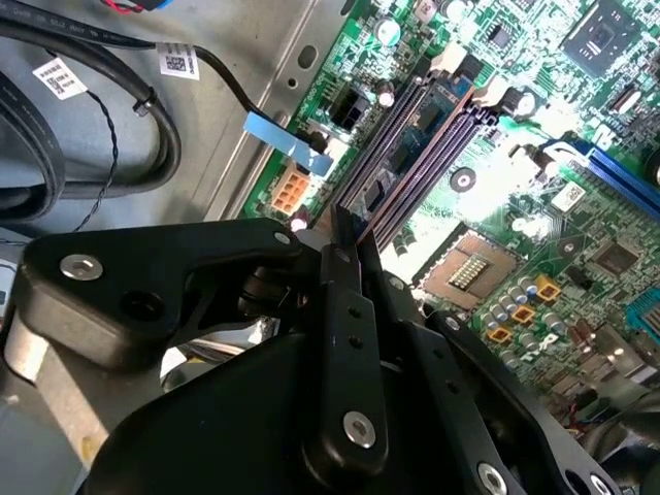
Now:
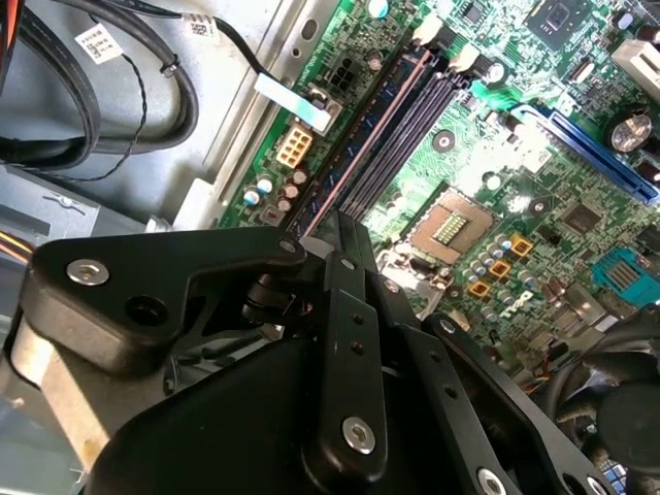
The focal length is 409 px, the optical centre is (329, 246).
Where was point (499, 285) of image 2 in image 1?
[521, 328]
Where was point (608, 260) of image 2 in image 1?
[644, 301]
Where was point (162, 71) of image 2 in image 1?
[135, 109]
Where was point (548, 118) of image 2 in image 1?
[584, 155]
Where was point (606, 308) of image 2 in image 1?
[641, 354]
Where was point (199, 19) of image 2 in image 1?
[176, 50]
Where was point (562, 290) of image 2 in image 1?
[592, 334]
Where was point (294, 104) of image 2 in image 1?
[290, 147]
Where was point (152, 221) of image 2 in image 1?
hidden
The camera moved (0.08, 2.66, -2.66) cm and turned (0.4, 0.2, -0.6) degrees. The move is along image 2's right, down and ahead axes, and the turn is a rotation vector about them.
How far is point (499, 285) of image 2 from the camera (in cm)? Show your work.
Same point in image 1: (521, 328)
Lens distortion: small
Corrected for the turn = (521, 328) rotated by (-0.4, -0.2, 0.6) degrees = (519, 333)
Parallax in y = 333 - 285 = 48 px
Pixels from centre = 333 - 246 = 87 px
Depth = (focal length · move down - pixels from centre · move ahead) / parallax = (409 · 2.66 - 87 · (-2.66)) / 48 = (1087.94 - (-231.42)) / 48 = 1319.36 / 48 = 27.5 cm
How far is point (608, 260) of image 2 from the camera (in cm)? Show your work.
Same point in image 1: (644, 301)
Lens distortion: small
Corrected for the turn = (644, 301) rotated by (-0.4, -0.2, 0.6) degrees = (641, 307)
Parallax in y = 307 - 260 = 47 px
Pixels from centre = 307 - 246 = 61 px
Depth = (focal length · move down - pixels from centre · move ahead) / parallax = (409 · 2.66 - 61 · (-2.66)) / 47 = (1087.94 - (-162.26)) / 47 = 1250.2 / 47 = 26.6 cm
